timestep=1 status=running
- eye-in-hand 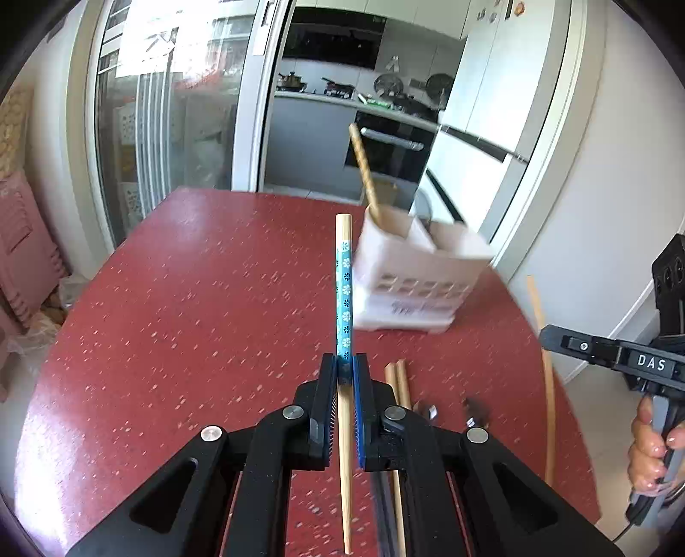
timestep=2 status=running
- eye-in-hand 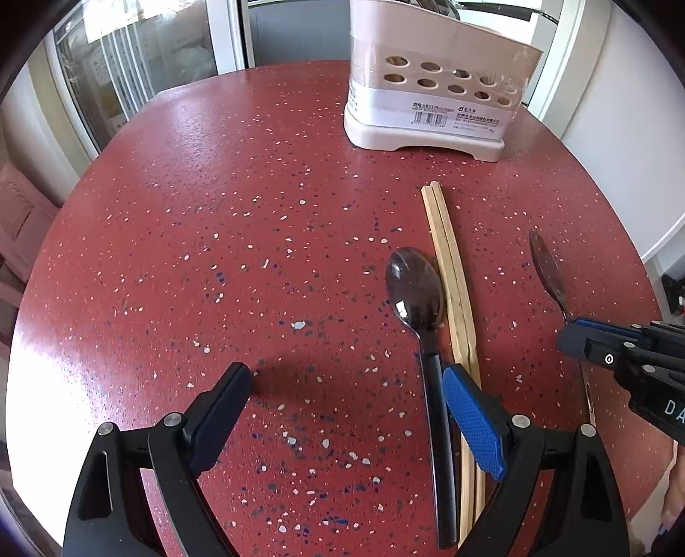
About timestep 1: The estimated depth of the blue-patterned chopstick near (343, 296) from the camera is 12.5 centimeters.
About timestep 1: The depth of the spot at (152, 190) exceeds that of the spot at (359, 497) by 41.8 centimeters.
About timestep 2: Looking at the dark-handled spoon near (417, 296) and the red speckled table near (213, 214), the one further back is the red speckled table.
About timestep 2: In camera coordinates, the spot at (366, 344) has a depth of 12.5 centimeters.
